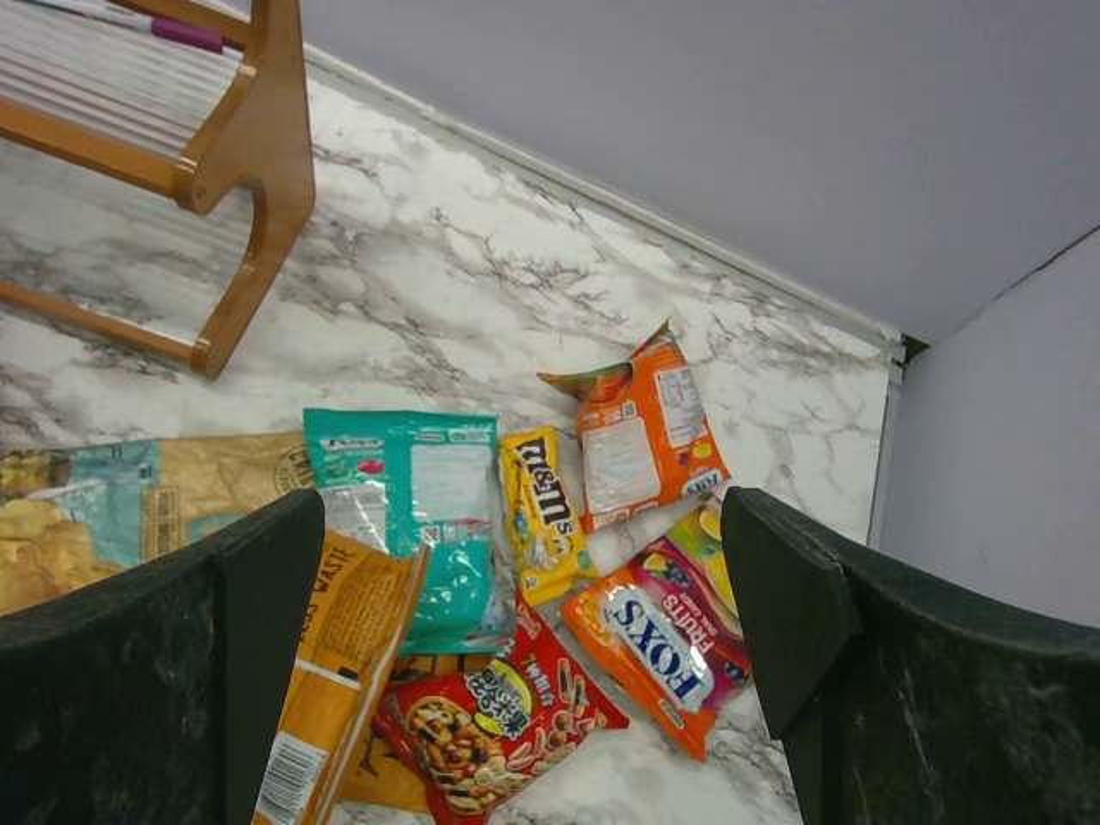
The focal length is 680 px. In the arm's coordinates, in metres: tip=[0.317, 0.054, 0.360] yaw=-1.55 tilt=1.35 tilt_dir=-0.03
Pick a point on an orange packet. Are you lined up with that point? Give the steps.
Orange packet: at (361, 611)
Where the gripper would land if lowered vertically: (415, 668)
Error right in the picture: about -0.037 m
Error up in the picture: about 0.023 m
Picture right, in the arm's axes = (cos(yaw), sin(yaw)) = (cos(-1.55), sin(-1.55)) = (0.021, -1.000)
Picture up, in the arm's axes = (-sin(yaw), cos(yaw)) = (1.000, 0.021)
Move = error right * picture right + error up * picture up = -0.037 * (0.021, -1.000) + 0.023 * (1.000, 0.021) = (0.022, 0.037) m
New position = tip + move = (0.317, 0.054) + (0.022, 0.037) = (0.339, 0.091) m
Length of the move = sqrt(0.022^2 + 0.037^2) = 0.043 m
Lined up (within 0.02 m)? 0.043 >= 0.02, so no
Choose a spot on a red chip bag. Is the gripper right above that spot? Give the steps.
Red chip bag: at (483, 731)
Where the gripper would land if lowered vertically: (415, 668)
Error right in the picture: about 0.039 m
Error up in the picture: about -0.038 m
Picture right, in the arm's axes = (cos(yaw), sin(yaw)) = (cos(-1.55), sin(-1.55)) = (0.021, -1.000)
Picture up, in the arm's axes = (-sin(yaw), cos(yaw)) = (1.000, 0.021)
Move = error right * picture right + error up * picture up = 0.039 * (0.021, -1.000) + (-0.038) * (1.000, 0.021) = (-0.037, -0.040) m
New position = tip + move = (0.317, 0.054) + (-0.037, -0.040) = (0.280, 0.014) m
Length of the move = sqrt((-0.037)^2 + (-0.040)^2) = 0.054 m
Lined up (within 0.02 m)? 0.054 >= 0.02, so no
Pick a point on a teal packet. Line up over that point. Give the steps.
Teal packet: at (403, 476)
Where the gripper would land if lowered vertically: (415, 668)
Error right in the picture: about -0.019 m
Error up in the picture: about 0.122 m
Picture right, in the arm's axes = (cos(yaw), sin(yaw)) = (cos(-1.55), sin(-1.55)) = (0.021, -1.000)
Picture up, in the arm's axes = (-sin(yaw), cos(yaw)) = (1.000, 0.021)
Move = error right * picture right + error up * picture up = -0.019 * (0.021, -1.000) + 0.122 * (1.000, 0.021) = (0.122, 0.022) m
New position = tip + move = (0.317, 0.054) + (0.122, 0.022) = (0.439, 0.076) m
Length of the move = sqrt(0.122^2 + 0.022^2) = 0.124 m
Lined up to begin with (within 0.02 m)? 0.124 >= 0.02, so no
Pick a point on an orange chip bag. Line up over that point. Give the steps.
Orange chip bag: at (647, 442)
Where the gripper would land if lowered vertically: (415, 668)
Error right in the picture: about 0.159 m
Error up in the picture: about 0.163 m
Picture right, in the arm's axes = (cos(yaw), sin(yaw)) = (cos(-1.55), sin(-1.55)) = (0.021, -1.000)
Picture up, in the arm's axes = (-sin(yaw), cos(yaw)) = (1.000, 0.021)
Move = error right * picture right + error up * picture up = 0.159 * (0.021, -1.000) + 0.163 * (1.000, 0.021) = (0.166, -0.156) m
New position = tip + move = (0.317, 0.054) + (0.166, -0.156) = (0.483, -0.102) m
Length of the move = sqrt(0.166^2 + (-0.156)^2) = 0.228 m
Lined up to begin with (within 0.02 m)? 0.228 >= 0.02, so no
